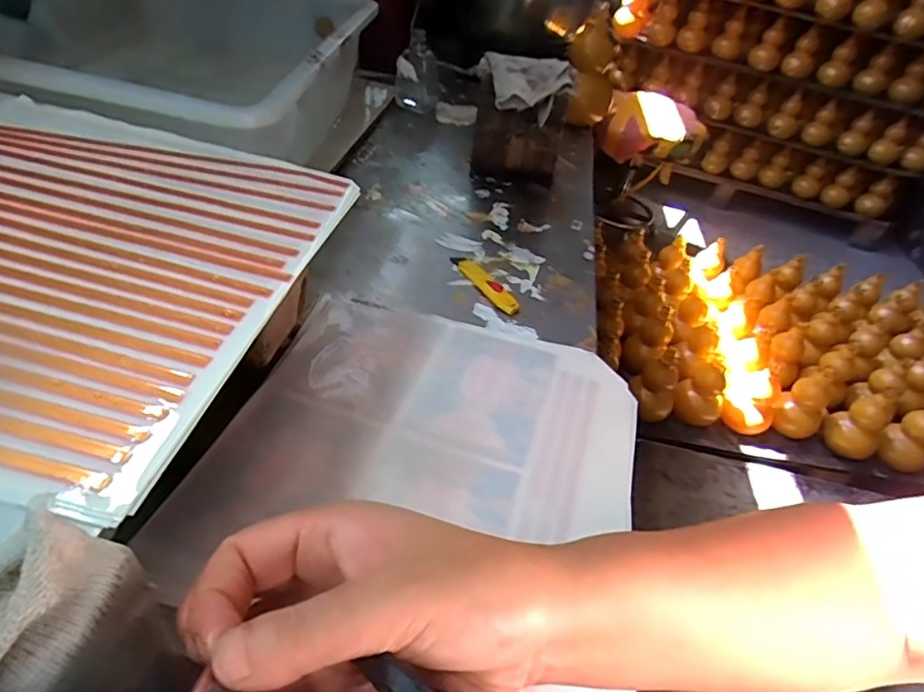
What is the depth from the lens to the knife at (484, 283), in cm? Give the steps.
Edges: (459, 257), (516, 313)
True size across the line of sight ≈ 8.2 cm
Size in pixels = √((516 − 459)² + (313 − 257)²) = 80 px
Focal length ≈ 570 px
Depth = focal length × true size ÷ size in pixels = 570 × 8.2 ÷ 80 = 58.4 cm
